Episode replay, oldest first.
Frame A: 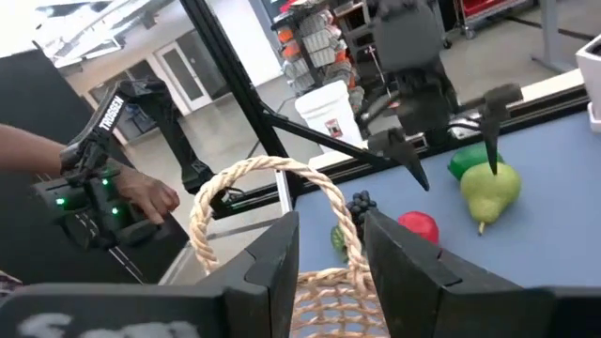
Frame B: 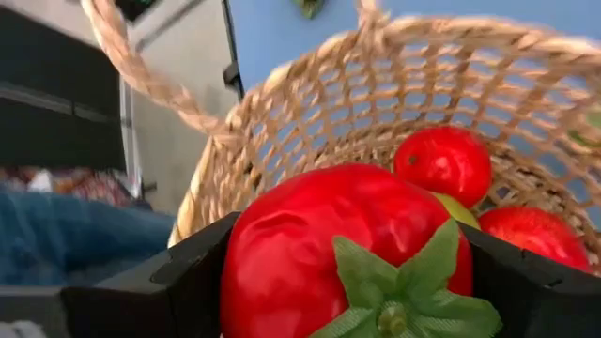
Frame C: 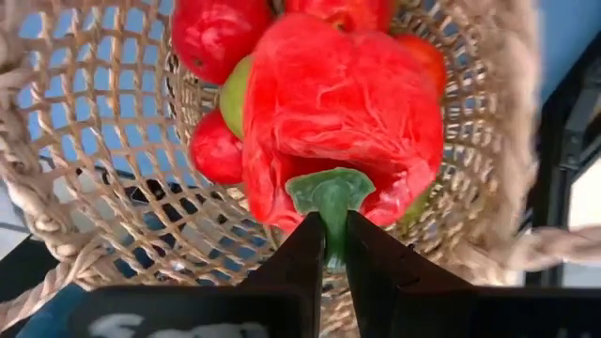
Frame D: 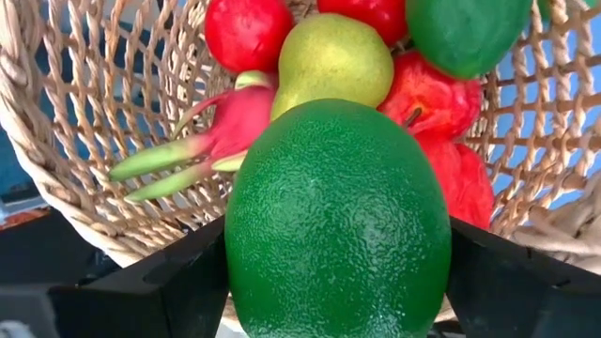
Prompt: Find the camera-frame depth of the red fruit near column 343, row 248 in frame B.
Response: 61 mm

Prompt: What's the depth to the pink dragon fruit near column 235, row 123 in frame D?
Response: 237 mm

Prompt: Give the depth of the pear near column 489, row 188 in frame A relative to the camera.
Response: 447 mm

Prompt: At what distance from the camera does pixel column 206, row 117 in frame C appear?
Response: 289 mm

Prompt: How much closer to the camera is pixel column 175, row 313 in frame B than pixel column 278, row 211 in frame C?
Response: 56 mm

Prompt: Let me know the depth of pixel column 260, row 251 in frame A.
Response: 72 mm

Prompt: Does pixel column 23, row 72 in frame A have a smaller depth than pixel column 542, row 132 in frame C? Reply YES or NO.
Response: NO

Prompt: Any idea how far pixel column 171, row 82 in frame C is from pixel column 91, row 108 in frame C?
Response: 86 mm

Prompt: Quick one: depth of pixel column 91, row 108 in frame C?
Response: 232 mm

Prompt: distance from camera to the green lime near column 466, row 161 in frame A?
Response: 526 mm

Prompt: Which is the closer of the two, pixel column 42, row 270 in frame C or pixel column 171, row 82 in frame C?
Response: pixel column 171, row 82 in frame C

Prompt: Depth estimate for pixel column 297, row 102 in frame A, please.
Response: 2593 mm

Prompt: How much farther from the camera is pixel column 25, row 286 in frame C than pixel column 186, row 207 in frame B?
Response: 1634 mm

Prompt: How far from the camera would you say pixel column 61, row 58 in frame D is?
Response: 178 mm

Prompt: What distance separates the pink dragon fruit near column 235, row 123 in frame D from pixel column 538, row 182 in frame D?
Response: 207 mm

